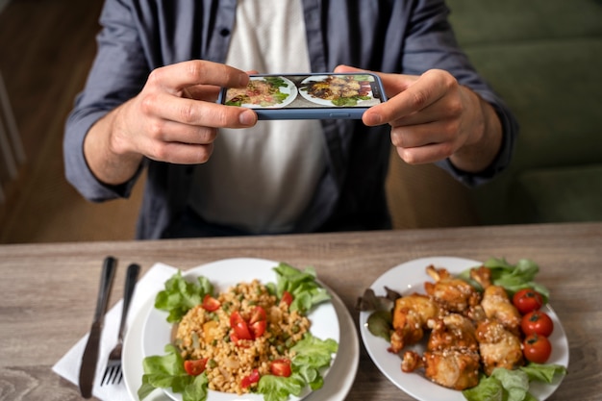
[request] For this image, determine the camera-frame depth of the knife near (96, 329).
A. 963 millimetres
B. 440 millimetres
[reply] A.
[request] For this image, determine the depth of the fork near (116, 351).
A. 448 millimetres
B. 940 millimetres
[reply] B.
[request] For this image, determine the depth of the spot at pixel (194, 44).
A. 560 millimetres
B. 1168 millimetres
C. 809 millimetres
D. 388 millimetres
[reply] B.
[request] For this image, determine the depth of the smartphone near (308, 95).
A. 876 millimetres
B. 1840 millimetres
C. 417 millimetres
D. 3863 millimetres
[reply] A.
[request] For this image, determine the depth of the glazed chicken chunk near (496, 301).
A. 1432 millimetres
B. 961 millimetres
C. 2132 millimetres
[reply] B.
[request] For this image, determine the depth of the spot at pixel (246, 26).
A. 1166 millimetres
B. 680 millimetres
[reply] A.
